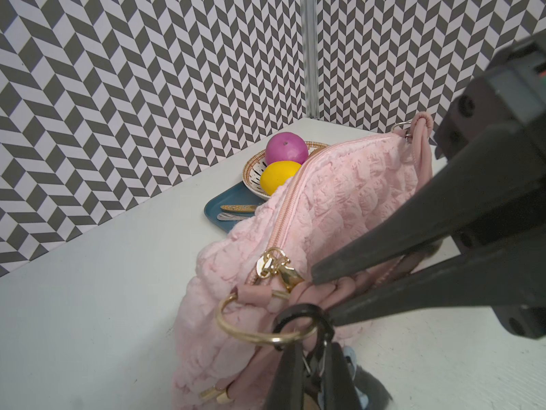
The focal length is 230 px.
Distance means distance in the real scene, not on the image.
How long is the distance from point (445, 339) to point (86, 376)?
35.7 centimetres

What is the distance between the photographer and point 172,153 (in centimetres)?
49.0

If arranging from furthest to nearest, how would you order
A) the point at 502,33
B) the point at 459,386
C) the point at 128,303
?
the point at 502,33 > the point at 128,303 > the point at 459,386

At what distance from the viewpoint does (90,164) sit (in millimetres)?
412

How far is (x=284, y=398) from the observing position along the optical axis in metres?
0.058

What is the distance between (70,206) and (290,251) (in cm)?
45.1

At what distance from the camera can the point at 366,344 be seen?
21.4 cm

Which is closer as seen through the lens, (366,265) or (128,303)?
(366,265)

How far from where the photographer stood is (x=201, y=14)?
0.451 m

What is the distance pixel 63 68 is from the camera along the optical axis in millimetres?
360

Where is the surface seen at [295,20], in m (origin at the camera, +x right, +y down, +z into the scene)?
(0.060, -0.439, 0.602)

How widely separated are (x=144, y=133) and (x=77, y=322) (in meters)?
0.299

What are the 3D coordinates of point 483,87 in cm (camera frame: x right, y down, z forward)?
(7.1, -3.7, 7.2)

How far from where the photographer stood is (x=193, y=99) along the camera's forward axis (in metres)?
0.490

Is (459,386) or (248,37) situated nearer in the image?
(459,386)

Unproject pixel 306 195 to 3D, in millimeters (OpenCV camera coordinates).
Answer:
(20, -5, 128)

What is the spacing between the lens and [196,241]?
357 mm

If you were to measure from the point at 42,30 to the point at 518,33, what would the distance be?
727 mm

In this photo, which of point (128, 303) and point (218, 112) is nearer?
point (128, 303)

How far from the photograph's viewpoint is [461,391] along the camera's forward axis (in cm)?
17.5

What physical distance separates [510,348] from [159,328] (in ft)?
1.176

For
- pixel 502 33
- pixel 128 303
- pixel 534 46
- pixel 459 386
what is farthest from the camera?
pixel 502 33

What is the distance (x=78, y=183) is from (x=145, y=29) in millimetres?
258
